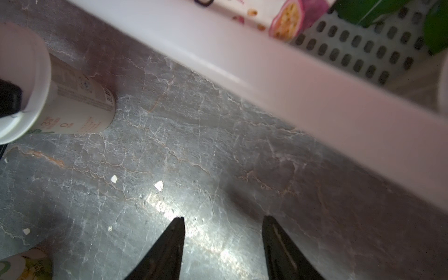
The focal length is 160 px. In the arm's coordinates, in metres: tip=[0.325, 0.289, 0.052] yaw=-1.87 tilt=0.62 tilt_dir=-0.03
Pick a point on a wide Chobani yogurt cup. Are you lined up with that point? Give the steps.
Wide Chobani yogurt cup: pixel (67, 104)
Spot straight below the gripper: (230, 207)
Gap right in the picture: about -0.114 m
Gap up in the picture: about 0.074 m
Picture right, in the arm's axes = (cos(yaw), sin(yaw)) = (cos(-1.87), sin(-1.87)) = (-0.295, -0.956)
Picture up, in the arm's axes = (-sin(yaw), cos(yaw)) = (0.956, -0.295)
Move = gap right * picture right + gap up * picture up = -0.114 * (-0.295, -0.956) + 0.074 * (0.956, -0.295) = (0.104, 0.087) m
New position = tip + move = (0.325, 0.289) + (0.104, 0.087) = (0.429, 0.376) m
Length of the move = sqrt(0.104^2 + 0.087^2) = 0.136 m
Lined up (within 0.02 m)? 0.136 >= 0.02, so no
